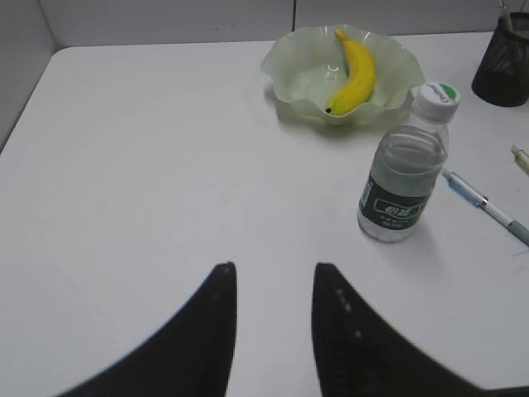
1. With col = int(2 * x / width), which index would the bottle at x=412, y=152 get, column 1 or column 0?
column 1
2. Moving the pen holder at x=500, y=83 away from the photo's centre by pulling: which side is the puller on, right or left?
right
